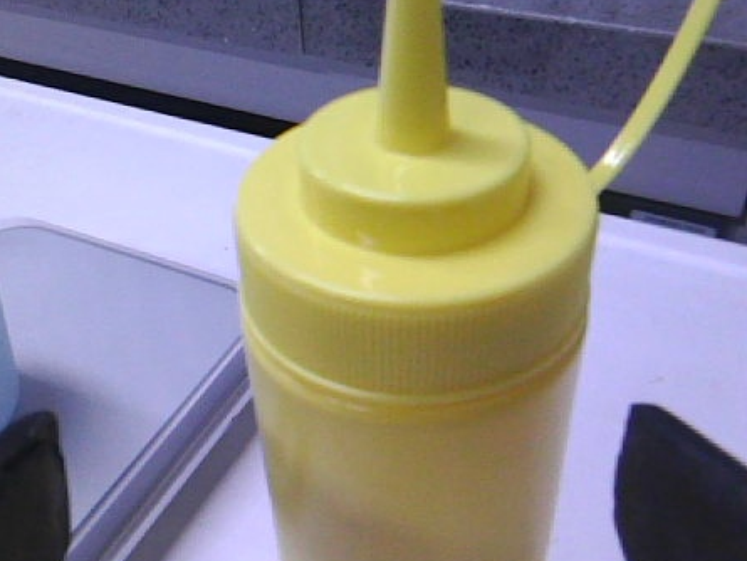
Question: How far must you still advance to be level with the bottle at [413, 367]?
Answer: 0.016 m.

